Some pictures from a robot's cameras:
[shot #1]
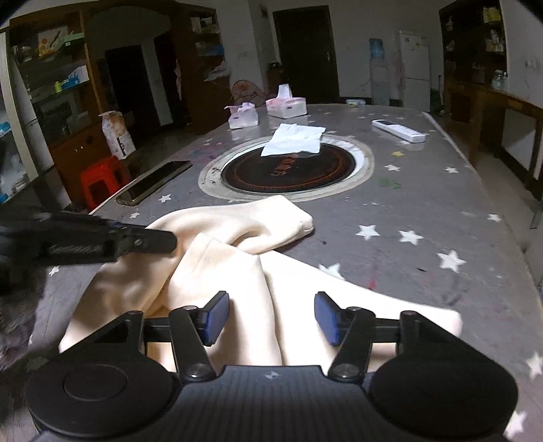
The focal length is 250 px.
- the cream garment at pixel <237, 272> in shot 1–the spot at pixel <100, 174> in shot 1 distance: 1.97 m
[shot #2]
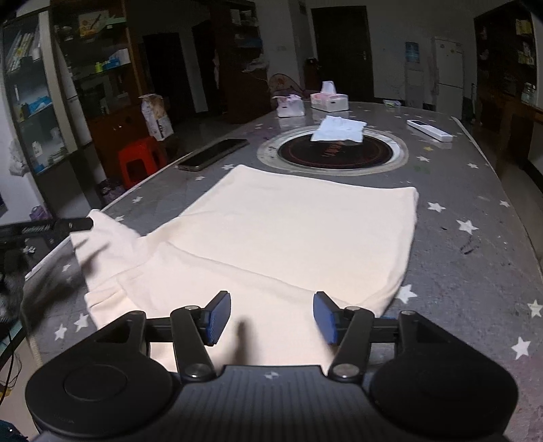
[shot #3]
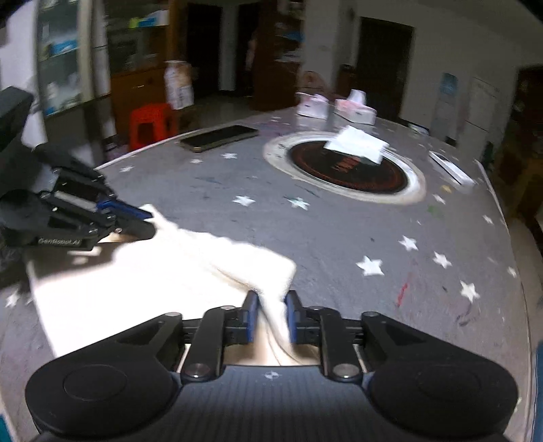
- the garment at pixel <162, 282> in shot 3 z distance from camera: 0.17 m
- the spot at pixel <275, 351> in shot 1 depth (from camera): 0.14 m
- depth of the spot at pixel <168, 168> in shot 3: 0.37 m
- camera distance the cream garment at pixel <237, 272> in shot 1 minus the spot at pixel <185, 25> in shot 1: -2.38 m
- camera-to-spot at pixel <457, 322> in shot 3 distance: 0.18 m
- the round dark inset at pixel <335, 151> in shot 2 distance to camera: 0.48 m
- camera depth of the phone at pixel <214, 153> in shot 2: 0.52 m
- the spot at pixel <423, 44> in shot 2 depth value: 2.80 m
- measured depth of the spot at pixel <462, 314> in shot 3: 0.19 m
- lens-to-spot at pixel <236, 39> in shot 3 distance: 3.66 m
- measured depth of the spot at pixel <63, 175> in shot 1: 1.49 m
